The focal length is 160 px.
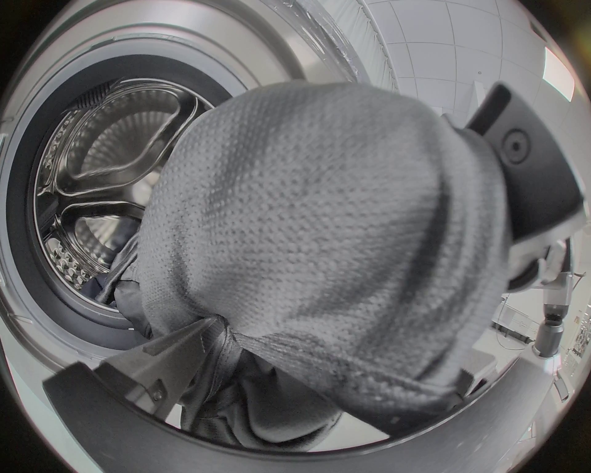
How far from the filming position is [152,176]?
25.5 cm

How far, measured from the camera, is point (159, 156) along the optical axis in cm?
25.2

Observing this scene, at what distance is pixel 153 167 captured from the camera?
25.0 centimetres

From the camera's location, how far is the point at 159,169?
259 mm
